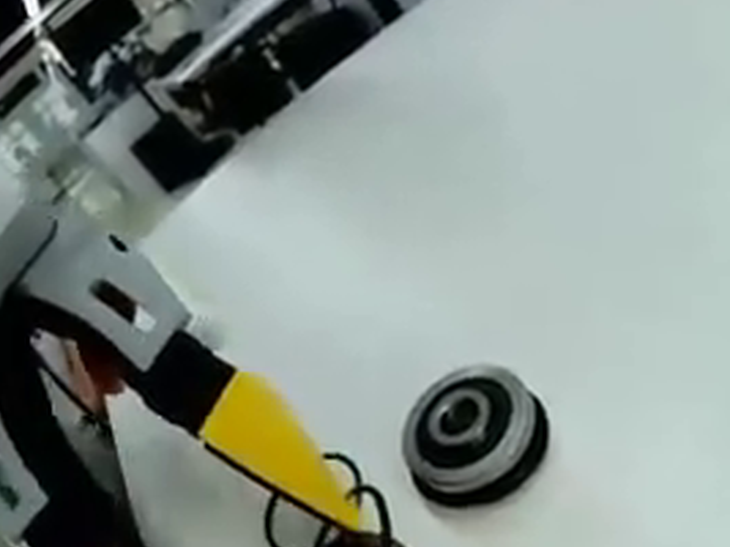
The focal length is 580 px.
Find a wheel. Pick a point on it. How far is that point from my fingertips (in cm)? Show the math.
Where the fingertips would meet: at (404, 546), depth ≈ 12.5 cm
Wheel: at (474, 430), depth ≈ 15.7 cm
Ahead = object depth - fingertip depth = 15.7 - 12.5 = 3.2 cm
Right of the fingertips ≈ 2.0 cm
Down from the fingertips ≈ -2.0 cm
Distance = sqrt(ahead^2 + right^2 + down^2) = sqrt(3.2^2 + 2.0^2 + (-2.0)^2) = 4.3 cm
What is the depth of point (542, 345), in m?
0.192
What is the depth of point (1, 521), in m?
0.130
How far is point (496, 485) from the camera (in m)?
0.153
